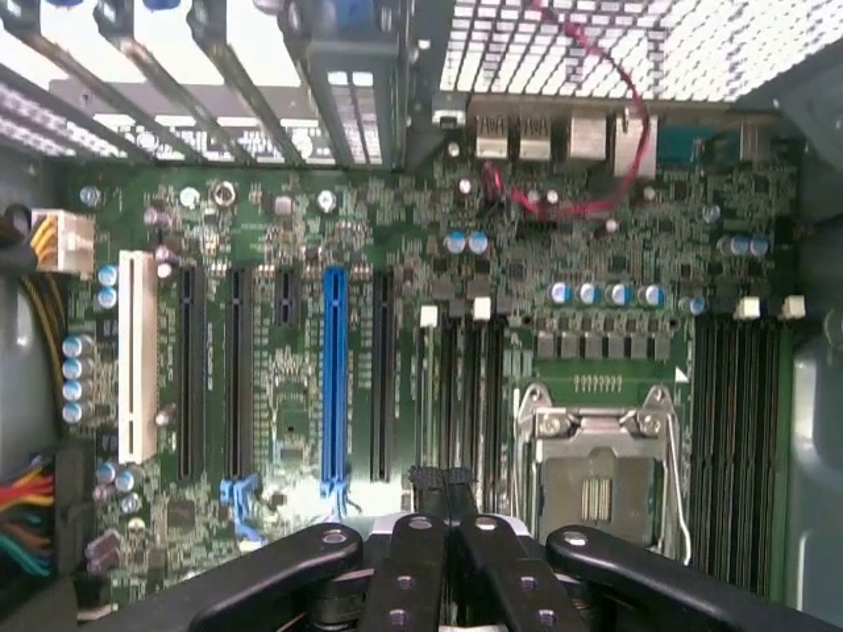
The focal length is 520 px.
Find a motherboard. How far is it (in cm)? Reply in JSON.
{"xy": [291, 339], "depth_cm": 22.6}
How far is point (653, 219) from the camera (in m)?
0.232
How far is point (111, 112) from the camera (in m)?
0.163
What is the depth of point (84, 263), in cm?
21.4
